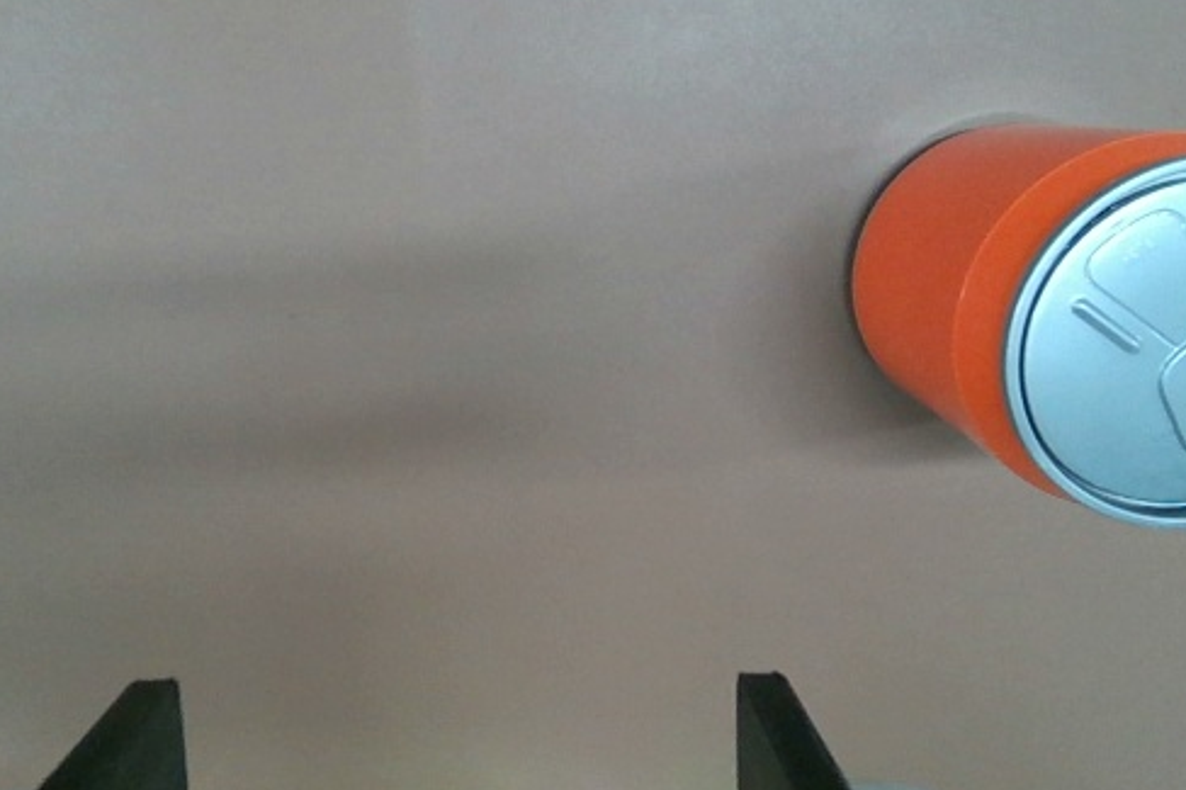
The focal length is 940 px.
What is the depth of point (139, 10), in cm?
58.5
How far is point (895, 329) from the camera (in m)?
0.527
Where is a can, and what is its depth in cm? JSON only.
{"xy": [1077, 292], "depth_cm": 39.6}
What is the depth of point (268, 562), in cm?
67.3
